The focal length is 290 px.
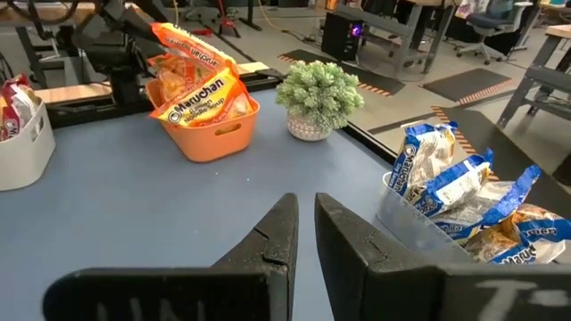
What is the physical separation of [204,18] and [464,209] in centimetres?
482.7

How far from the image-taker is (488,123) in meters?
2.62

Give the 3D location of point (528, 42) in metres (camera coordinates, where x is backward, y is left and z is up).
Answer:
(-4.703, -4.002, 1.888)

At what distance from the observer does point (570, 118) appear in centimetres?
235.6

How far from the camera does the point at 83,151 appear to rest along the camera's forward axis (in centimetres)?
48.1

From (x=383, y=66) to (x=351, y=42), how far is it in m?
0.48

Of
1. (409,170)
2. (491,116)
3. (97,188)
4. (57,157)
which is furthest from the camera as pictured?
(491,116)

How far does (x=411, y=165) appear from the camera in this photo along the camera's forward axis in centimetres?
36.2

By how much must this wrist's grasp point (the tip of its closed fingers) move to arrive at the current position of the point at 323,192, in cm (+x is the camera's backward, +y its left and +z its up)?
(-34.9, -5.2, -3.5)

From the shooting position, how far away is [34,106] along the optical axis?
1.368 feet

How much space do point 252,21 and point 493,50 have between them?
369.0cm

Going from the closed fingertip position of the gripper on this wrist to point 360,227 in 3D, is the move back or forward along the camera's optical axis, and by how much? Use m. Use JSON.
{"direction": "back", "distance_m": 0.033}

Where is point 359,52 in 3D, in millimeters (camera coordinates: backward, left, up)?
(-3822, -994, 1396)

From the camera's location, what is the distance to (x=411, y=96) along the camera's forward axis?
2952mm

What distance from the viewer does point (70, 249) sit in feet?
1.10

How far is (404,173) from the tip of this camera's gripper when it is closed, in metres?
0.29

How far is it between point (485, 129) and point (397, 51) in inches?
52.89

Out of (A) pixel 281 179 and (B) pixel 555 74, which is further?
(B) pixel 555 74

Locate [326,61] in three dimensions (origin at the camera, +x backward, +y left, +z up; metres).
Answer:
(-3.503, -0.511, 1.170)

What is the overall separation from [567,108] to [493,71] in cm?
166.9

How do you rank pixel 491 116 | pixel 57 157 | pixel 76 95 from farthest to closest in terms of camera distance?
1. pixel 491 116
2. pixel 76 95
3. pixel 57 157

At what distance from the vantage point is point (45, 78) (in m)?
2.15

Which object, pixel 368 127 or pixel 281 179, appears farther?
pixel 368 127

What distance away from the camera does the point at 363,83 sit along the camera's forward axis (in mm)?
3124

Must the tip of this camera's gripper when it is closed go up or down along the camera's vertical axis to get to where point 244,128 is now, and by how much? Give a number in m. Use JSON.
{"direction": "up", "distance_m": 0.067}

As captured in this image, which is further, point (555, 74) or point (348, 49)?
point (348, 49)

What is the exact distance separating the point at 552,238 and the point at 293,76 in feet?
1.34
